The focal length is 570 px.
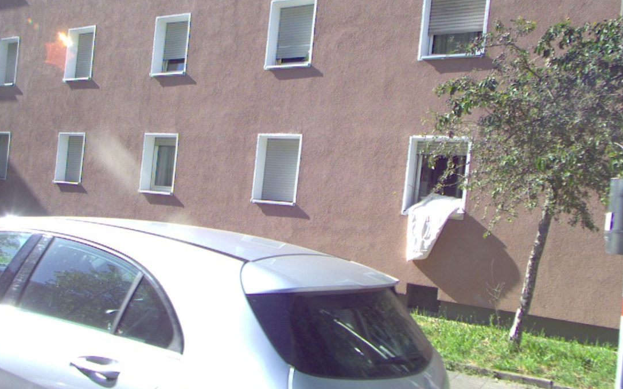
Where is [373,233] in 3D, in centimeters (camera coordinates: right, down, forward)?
(113, 71, 1084)

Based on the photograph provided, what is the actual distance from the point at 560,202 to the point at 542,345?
1899 mm

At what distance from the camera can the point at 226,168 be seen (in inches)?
491

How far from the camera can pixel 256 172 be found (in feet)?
40.0

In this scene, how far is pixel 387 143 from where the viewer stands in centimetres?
1088

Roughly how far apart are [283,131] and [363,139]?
1.79 meters

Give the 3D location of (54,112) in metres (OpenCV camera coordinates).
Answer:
(-7.17, -2.24, 15.29)

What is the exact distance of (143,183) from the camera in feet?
44.9

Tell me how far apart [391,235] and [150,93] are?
696 centimetres

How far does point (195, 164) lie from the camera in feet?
42.3

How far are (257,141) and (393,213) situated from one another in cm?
338

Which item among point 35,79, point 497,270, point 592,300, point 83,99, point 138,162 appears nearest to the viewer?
point 592,300

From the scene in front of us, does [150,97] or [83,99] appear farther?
[83,99]

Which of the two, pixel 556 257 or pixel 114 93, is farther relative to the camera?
pixel 114 93

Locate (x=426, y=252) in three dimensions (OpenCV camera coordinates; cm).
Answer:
(199, 100, 1020)

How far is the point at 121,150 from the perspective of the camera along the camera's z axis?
46.0ft

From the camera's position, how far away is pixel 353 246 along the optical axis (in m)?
11.0

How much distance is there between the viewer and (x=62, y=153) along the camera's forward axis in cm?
1524

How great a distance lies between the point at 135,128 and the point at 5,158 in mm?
5867

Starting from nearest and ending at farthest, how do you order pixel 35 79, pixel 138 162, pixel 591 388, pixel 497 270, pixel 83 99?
pixel 591 388, pixel 497 270, pixel 138 162, pixel 83 99, pixel 35 79

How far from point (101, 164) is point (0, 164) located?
16.2 feet

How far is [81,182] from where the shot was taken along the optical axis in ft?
47.9

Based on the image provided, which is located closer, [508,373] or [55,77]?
[508,373]
